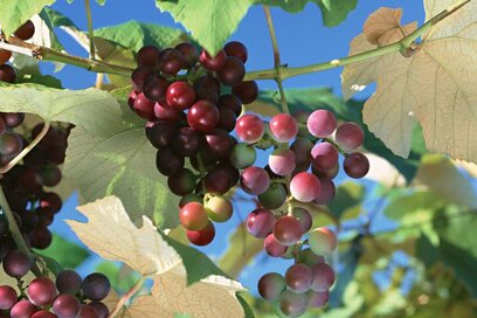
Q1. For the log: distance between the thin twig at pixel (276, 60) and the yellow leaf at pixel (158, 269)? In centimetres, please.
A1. 19.1

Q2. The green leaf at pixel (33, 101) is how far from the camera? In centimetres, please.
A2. 86.4

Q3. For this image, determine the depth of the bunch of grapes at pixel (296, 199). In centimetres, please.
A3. 85.1

